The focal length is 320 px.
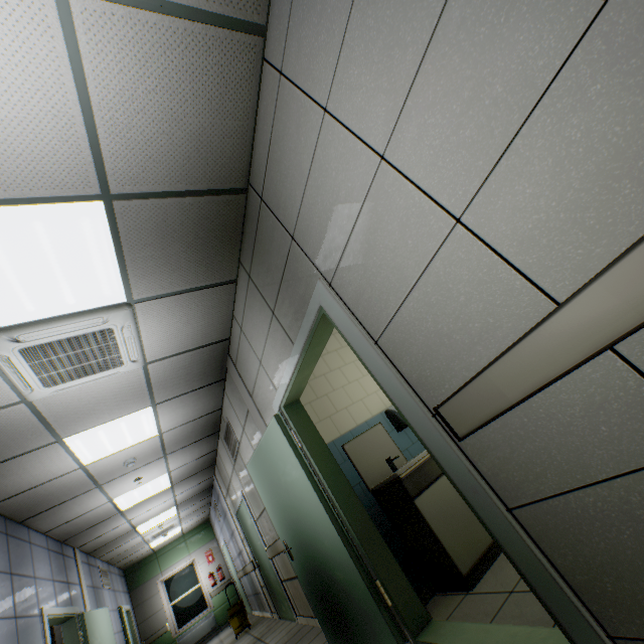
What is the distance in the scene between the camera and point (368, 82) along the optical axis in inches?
56.1

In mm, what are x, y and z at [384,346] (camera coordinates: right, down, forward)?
(352, 138, 1801)

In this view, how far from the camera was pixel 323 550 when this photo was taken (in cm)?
302

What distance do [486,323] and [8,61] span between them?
93.7 inches

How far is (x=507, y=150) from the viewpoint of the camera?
3.49 feet

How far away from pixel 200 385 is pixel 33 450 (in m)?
1.86

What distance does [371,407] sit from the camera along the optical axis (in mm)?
3990

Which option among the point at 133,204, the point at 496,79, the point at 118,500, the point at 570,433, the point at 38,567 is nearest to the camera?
the point at 496,79

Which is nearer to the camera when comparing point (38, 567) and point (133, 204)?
point (133, 204)

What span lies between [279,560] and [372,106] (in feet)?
20.3

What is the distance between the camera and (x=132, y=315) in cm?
288

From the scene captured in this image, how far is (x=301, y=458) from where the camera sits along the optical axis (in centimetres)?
306

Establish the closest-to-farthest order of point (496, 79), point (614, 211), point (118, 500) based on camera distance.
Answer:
point (614, 211)
point (496, 79)
point (118, 500)

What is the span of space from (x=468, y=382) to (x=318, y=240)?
121 cm

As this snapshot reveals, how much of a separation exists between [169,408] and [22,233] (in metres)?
3.11

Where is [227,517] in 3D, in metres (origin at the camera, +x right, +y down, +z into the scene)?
(-2.49, 5.18, 8.52)

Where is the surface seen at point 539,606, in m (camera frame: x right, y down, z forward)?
(1.27, 1.66, 1.88)

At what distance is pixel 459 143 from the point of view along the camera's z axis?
118 centimetres

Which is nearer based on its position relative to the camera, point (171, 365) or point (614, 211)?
point (614, 211)

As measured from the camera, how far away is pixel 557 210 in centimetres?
100

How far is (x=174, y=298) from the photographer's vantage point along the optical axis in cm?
304

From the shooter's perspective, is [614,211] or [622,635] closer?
[614,211]

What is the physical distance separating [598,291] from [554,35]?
726 millimetres
